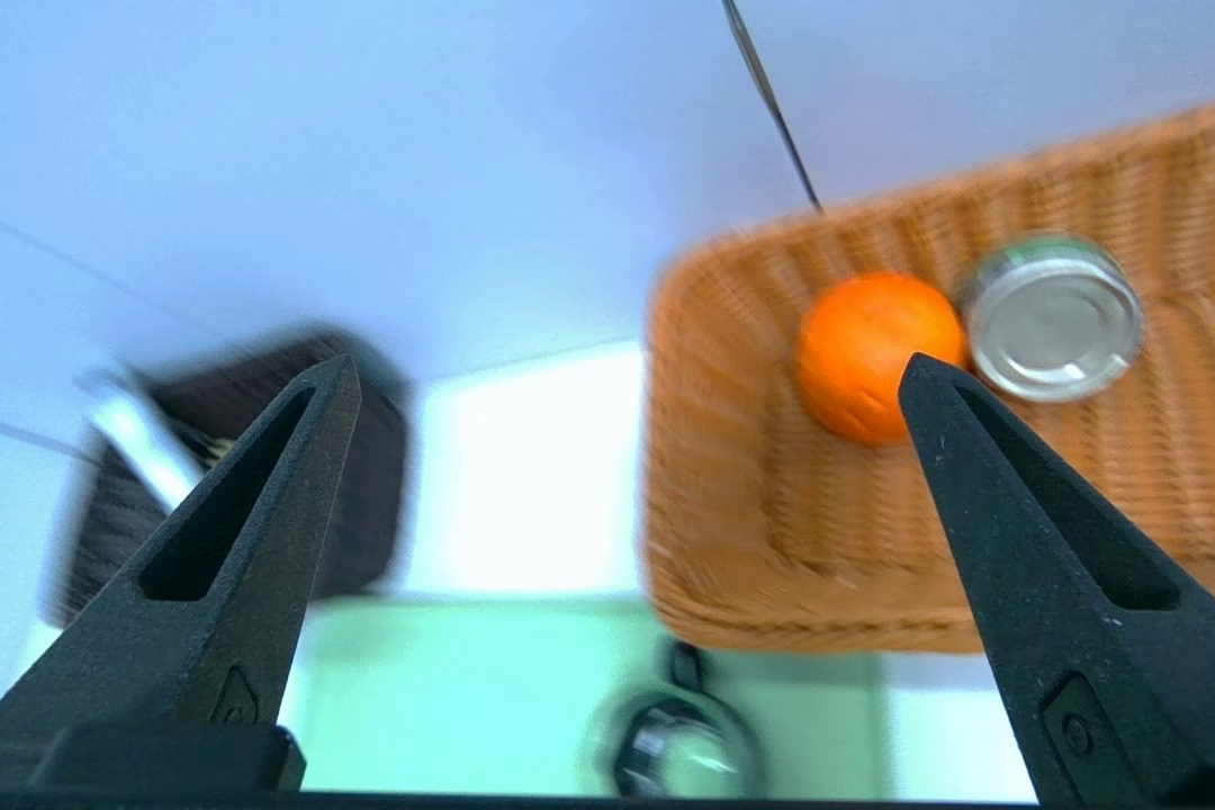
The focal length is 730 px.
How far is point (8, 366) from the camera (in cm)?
60.7
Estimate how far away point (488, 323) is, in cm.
46.6
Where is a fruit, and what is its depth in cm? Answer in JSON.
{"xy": [880, 316], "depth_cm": 30.7}
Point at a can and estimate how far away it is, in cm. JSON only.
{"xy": [1050, 307], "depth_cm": 29.4}
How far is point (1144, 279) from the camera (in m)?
0.31
